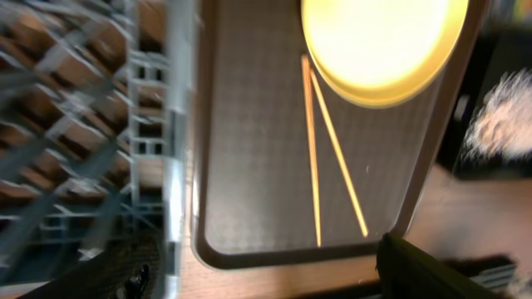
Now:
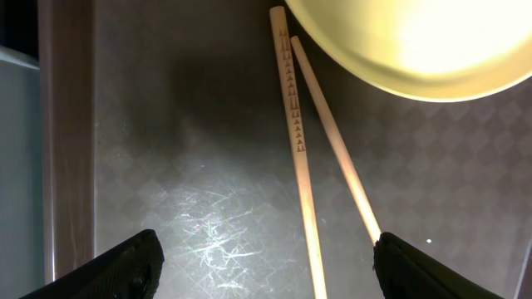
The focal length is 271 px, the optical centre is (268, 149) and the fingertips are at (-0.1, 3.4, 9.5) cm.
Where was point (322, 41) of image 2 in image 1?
[324, 77]
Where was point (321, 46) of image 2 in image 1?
[326, 81]
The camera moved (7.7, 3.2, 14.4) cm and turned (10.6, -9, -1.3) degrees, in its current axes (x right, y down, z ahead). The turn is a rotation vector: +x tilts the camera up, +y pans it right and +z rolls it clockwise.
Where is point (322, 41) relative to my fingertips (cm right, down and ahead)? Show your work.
Match in image 1: (324, 77)
Lens distortion: small
Without the rotation = (324, 77) rotated by (-10.6, 9, 1.3) degrees = (369, 129)
Shift in y = 129 − 41 = 88 px
Pixels from centre = 129 − 149 = -20 px
Depth = (focal length × move down − pixels from centre × move ahead) ÷ shift = (271 × 3.2 − (-20) × 14.4) ÷ 88 = (867.2 − (-288)) ÷ 88 = 1155.2 ÷ 88 = 13.1 cm
Right of the camera = (x − centre x) × depth ÷ focal length = (322 − 268) × 13.1 ÷ 271 = 2.6 cm
Down from the camera = (y − centre y) × depth ÷ focal length = (41 − 149) × 13.1 ÷ 271 = -5.2 cm
Offset = (right, down, depth) − fingertips = (2.6, -5.2, 13.1) − (-0.1, 3.4, 9.5) = (2.7, -8.6, 3.6) cm
Between the fingers? no
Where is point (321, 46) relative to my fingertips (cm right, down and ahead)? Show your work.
Match in image 1: (326, 81)
Lens distortion: small
Without the rotation = (326, 81) rotated by (-10.6, 9, 1.3) degrees = (371, 132)
Shift in y = 132 − 46 = 86 px
Pixels from centre = 132 − 149 = -17 px
Depth = (focal length × move down − pixels from centre × move ahead) ÷ shift = (271 × 3.2 − (-17) × 14.4) ÷ 86 = (867.2 − (-244.8)) ÷ 86 = 1112 ÷ 86 = 12.9 cm
Right of the camera = (x − centre x) × depth ÷ focal length = (321 − 268) × 12.9 ÷ 271 = 2.5 cm
Down from the camera = (y − centre y) × depth ÷ focal length = (46 − 149) × 12.9 ÷ 271 = -4.9 cm
Offset = (right, down, depth) − fingertips = (2.5, -4.9, 12.9) − (-0.1, 3.4, 9.5) = (2.6, -8.3, 3.4) cm
Between the fingers? no
